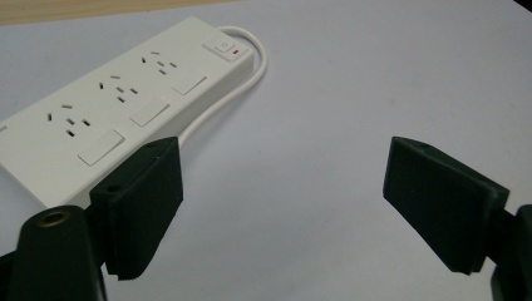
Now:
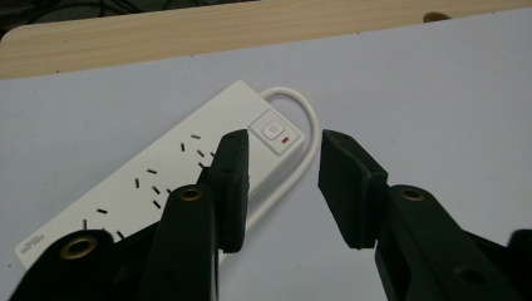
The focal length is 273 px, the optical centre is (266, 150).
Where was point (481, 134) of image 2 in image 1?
[402, 56]
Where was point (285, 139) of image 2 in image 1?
[235, 51]
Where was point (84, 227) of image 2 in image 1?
[49, 119]
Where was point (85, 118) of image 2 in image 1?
[48, 56]
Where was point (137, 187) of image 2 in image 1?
[101, 88]
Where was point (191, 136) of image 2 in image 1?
[151, 52]
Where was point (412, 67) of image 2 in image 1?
[340, 14]
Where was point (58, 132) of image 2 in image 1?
[19, 66]
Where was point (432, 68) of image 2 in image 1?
[356, 15]
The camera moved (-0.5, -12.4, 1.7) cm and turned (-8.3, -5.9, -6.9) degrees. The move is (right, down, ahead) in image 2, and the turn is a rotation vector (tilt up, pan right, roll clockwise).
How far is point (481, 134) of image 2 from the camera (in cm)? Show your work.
Match in image 1: (402, 56)
Lens distortion: small
Without the rotation = (402, 56) rotated by (8.3, 5.9, 6.9) degrees = (464, 23)
Parallax in y = 23 - 134 = -111 px
Pixels from centre = 23 - 150 = -127 px
Depth = (focal length * move down - pixels from centre * move ahead) / parallax = (273 * (-12.4) - (-127) * 1.7) / (-111) = (-3385.2 - (-215.9)) / (-111) = -3169.3 / (-111) = 28.6 cm
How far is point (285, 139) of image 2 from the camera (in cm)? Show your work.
Match in image 1: (235, 51)
Lens distortion: small
Without the rotation = (235, 51) rotated by (8.3, 5.9, 6.9) degrees = (277, 2)
Parallax in y = 2 - 139 = -137 px
Pixels from centre = 2 - 150 = -148 px
Depth = (focal length * move down - pixels from centre * move ahead) / parallax = (273 * (-12.4) - (-148) * 1.7) / (-137) = (-3385.2 - (-251.6)) / (-137) = -3133.6 / (-137) = 22.9 cm
